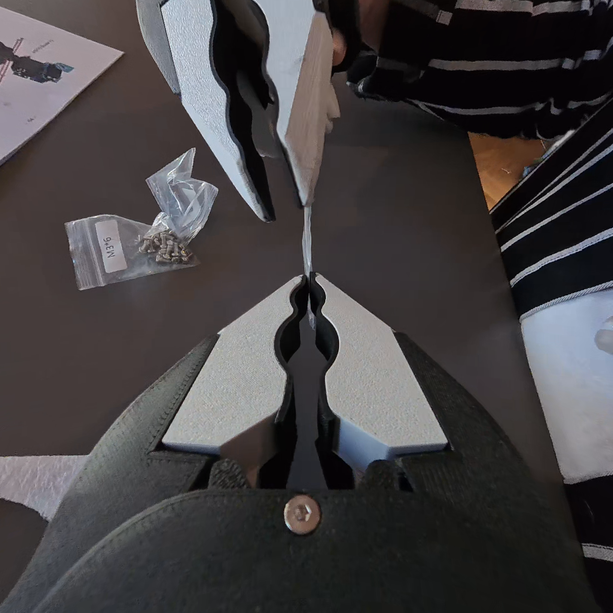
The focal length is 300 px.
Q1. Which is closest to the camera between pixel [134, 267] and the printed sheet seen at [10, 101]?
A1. Between pixel [134, 267] and the printed sheet seen at [10, 101], the one more in the foreground is pixel [134, 267].

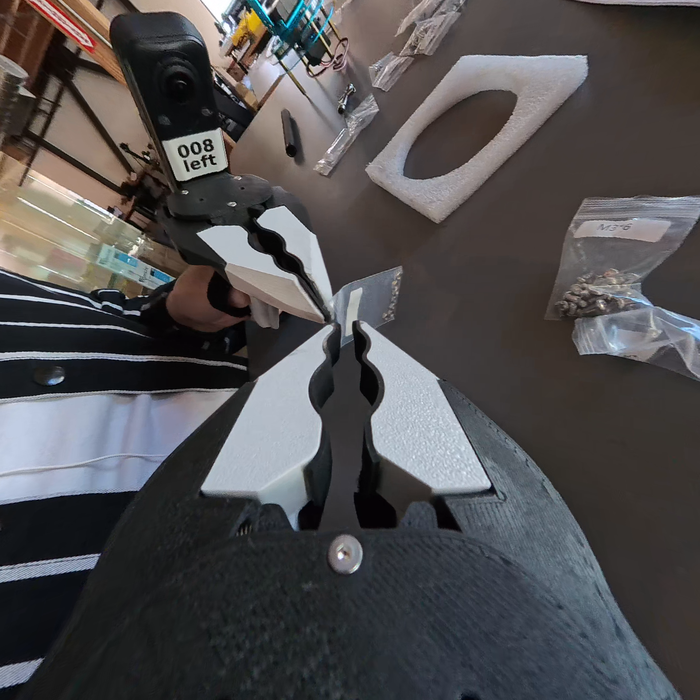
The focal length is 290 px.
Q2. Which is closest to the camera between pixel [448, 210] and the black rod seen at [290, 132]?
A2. Between pixel [448, 210] and the black rod seen at [290, 132], the one more in the foreground is pixel [448, 210].

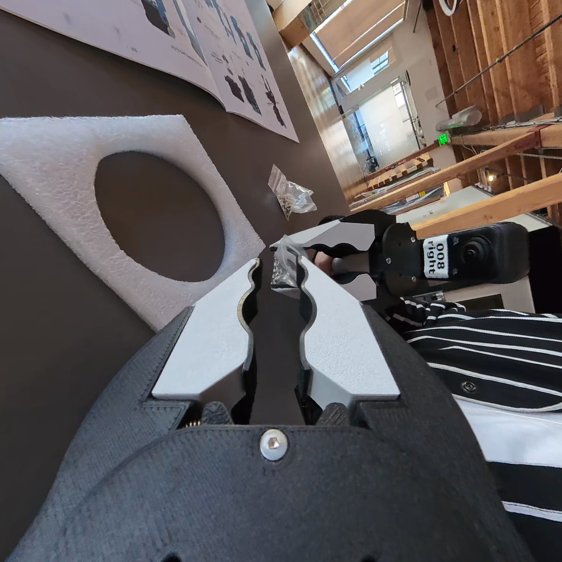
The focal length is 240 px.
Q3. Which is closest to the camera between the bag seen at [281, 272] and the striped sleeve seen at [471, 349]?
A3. Between the bag seen at [281, 272] and the striped sleeve seen at [471, 349], the one more in the foreground is the bag.

